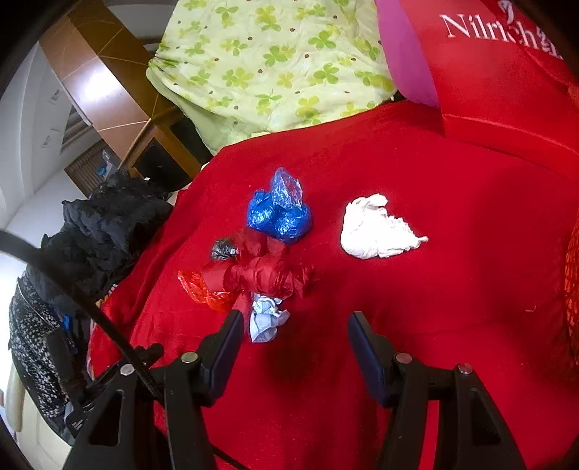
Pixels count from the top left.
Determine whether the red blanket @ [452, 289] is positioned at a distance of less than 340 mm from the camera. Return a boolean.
True
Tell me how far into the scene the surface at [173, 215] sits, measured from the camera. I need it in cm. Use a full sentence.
The range from the camera to the surface at [173, 215] is 62.4 cm.
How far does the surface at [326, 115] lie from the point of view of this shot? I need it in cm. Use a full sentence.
The surface at [326, 115] appears at a camera distance of 64.7 cm.
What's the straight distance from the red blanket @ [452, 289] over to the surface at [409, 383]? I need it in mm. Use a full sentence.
The Euclidean distance from the red blanket @ [452, 289] to the surface at [409, 383] measures 124 mm.
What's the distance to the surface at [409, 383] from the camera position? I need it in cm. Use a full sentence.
In camera coordinates, the surface at [409, 383] has a depth of 6.0 cm.
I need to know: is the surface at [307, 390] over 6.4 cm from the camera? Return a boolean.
True
